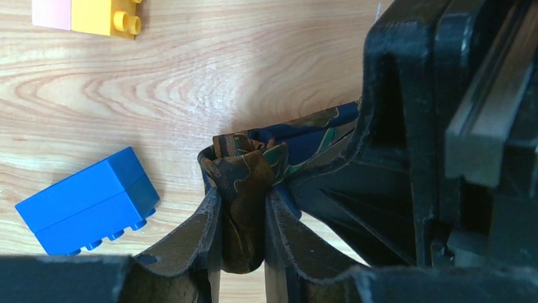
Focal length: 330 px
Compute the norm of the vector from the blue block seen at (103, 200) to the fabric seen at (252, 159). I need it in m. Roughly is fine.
About 0.10m
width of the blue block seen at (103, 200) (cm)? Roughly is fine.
About 4cm
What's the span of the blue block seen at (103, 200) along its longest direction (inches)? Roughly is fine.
About 3in
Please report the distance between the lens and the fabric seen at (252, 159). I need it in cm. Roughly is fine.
About 13cm
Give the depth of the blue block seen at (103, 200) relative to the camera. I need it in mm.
About 180mm
